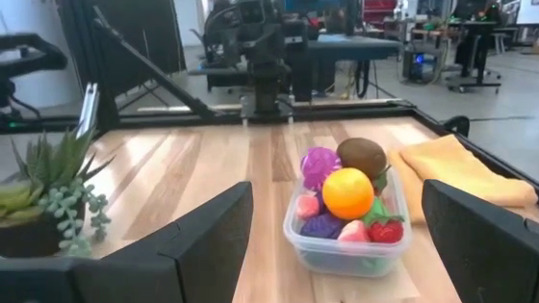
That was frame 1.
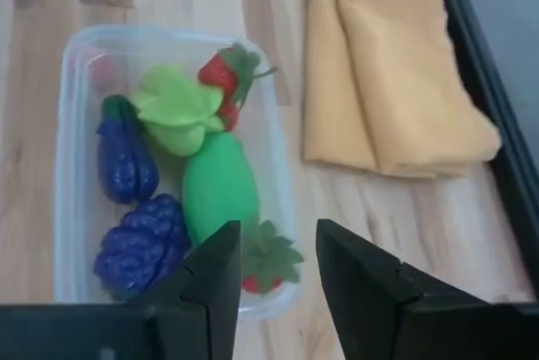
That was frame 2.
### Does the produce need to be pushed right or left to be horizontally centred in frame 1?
left

